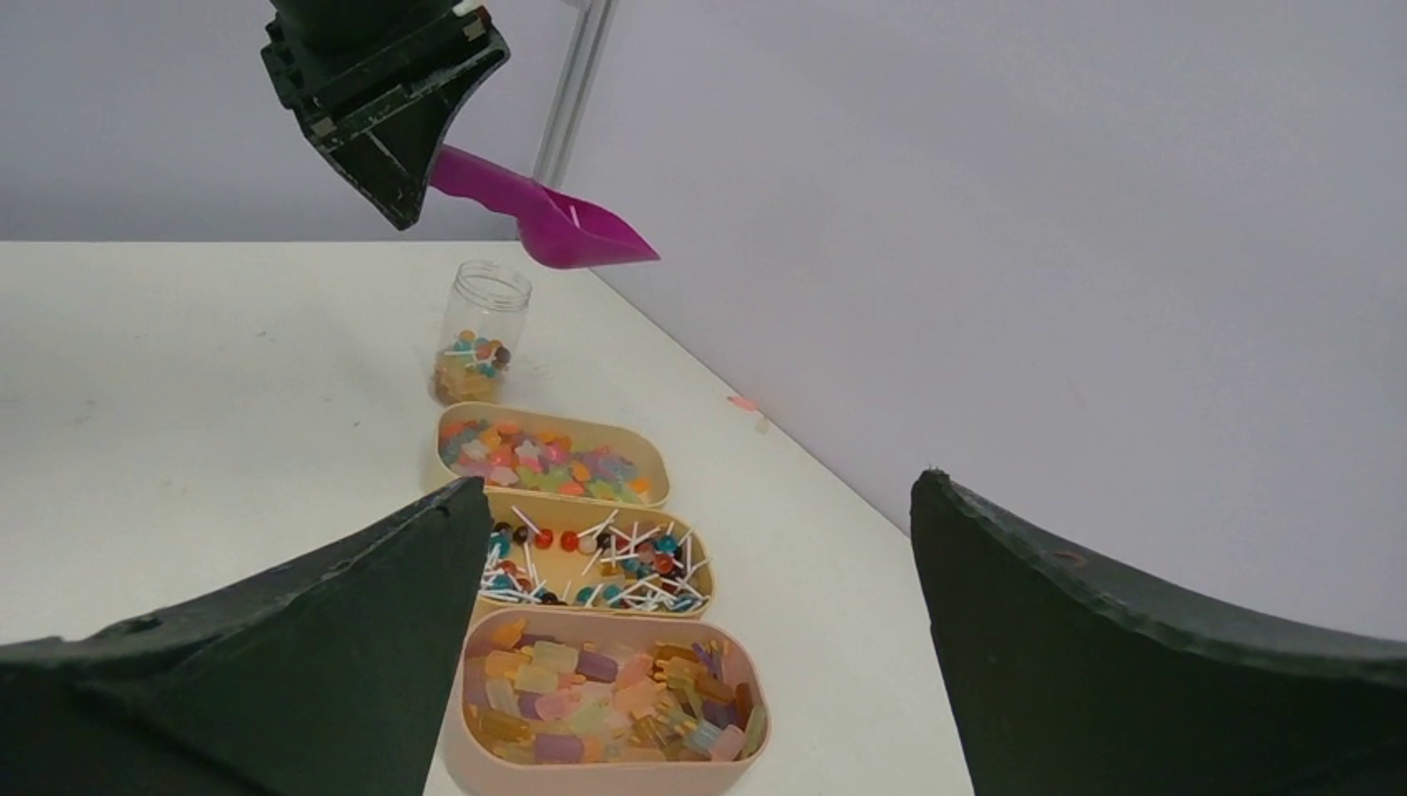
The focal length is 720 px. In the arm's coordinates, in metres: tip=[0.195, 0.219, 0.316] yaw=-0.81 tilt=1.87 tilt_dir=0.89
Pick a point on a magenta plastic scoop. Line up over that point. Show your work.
Magenta plastic scoop: pixel (573, 236)
Going straight down, the gripper lands: below the image
Gap right in the image ~ -0.057 m
Gap up in the image ~ 0.322 m
Image right, in the arm's axes = (cos(yaw), sin(yaw)) = (cos(-0.81), sin(-0.81)) = (0.689, -0.724)
Image up, in the arm's axes = (-sin(yaw), cos(yaw)) = (0.724, 0.689)
Move = gap right * image right + gap up * image up = -0.057 * (0.689, -0.724) + 0.322 * (0.724, 0.689) = (0.194, 0.263) m
Target = tip + move = (0.195, 0.219) + (0.194, 0.263) = (0.389, 0.482) m
Length of the move = sqrt(0.194**2 + 0.263**2) = 0.327 m
Lined up before the move (within 0.02 m)? 0.327 >= 0.02, so no
